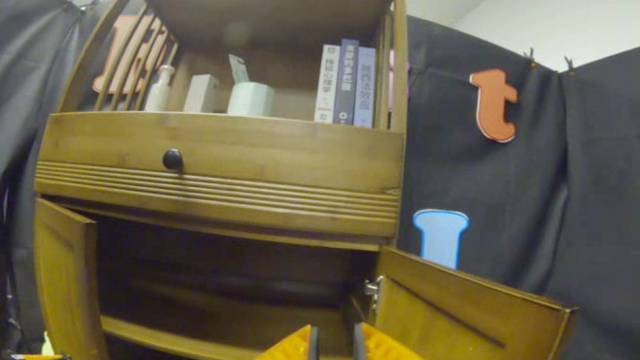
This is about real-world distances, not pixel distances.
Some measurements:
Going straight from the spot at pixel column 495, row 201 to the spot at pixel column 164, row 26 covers 113.7 cm.
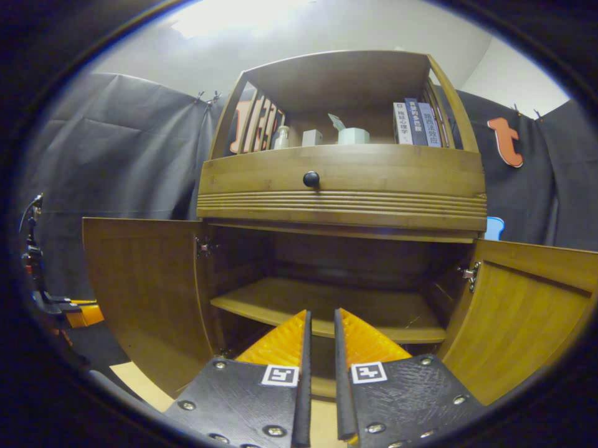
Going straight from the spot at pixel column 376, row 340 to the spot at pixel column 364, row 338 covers 0.8 cm.
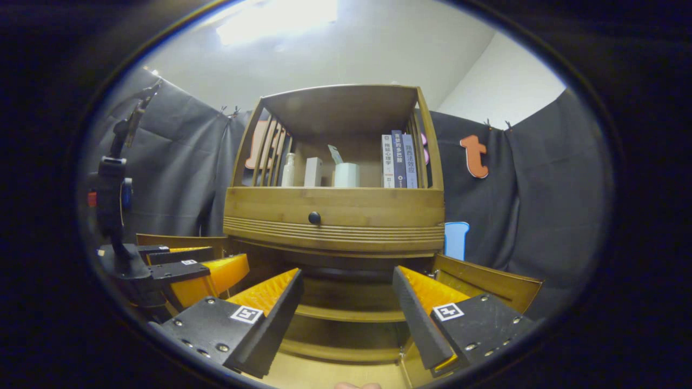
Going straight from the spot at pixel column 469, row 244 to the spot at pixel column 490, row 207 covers 29.1 cm.
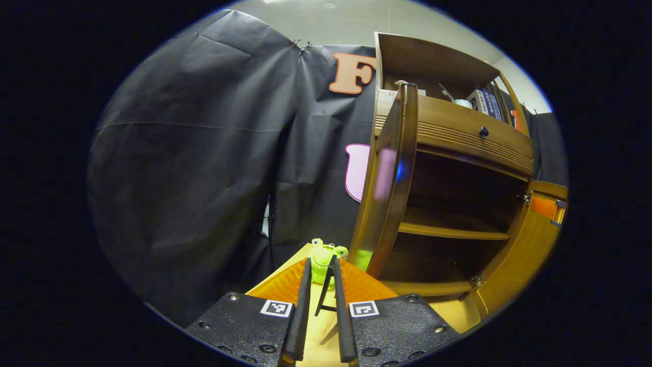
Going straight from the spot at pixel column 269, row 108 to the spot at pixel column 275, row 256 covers 78.5 cm.
